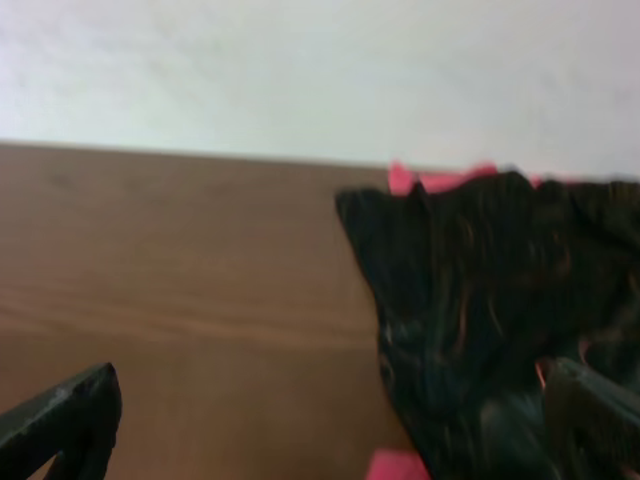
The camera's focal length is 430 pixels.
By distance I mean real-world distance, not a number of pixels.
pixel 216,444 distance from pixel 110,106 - 488 millimeters.
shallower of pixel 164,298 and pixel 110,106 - Pixel 164,298.
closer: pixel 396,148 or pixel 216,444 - Pixel 216,444.
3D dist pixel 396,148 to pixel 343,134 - 75 millimeters.
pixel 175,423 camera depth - 263 millimeters.
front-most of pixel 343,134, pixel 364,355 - Pixel 364,355.
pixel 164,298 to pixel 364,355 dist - 168 millimeters.
